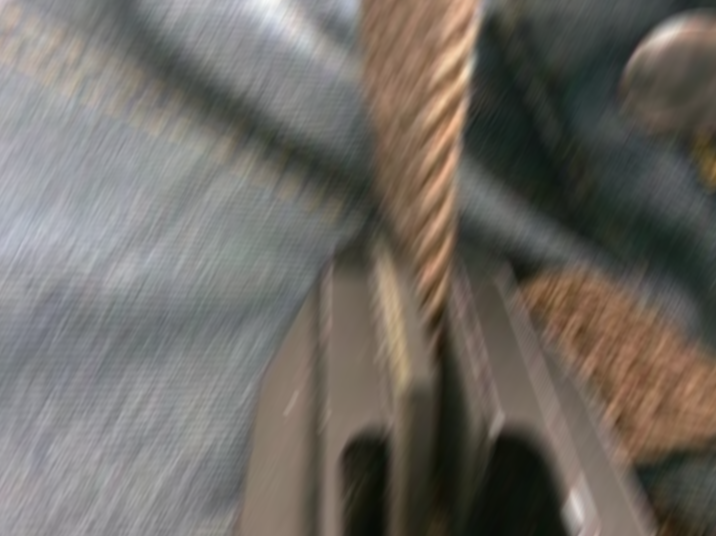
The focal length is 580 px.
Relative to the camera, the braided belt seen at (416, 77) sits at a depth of 6.7 centimetres.
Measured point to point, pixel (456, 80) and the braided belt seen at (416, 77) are 0.5 centimetres apart.
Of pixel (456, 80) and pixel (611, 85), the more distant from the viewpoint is pixel (611, 85).
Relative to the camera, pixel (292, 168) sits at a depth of 10.3 centimetres.
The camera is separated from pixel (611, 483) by 5.4 centimetres.
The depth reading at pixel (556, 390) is 6.1 centimetres.
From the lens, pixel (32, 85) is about 10.1 centimetres away.
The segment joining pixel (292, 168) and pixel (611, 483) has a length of 7.1 centimetres.
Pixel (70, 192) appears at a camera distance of 9.5 centimetres.
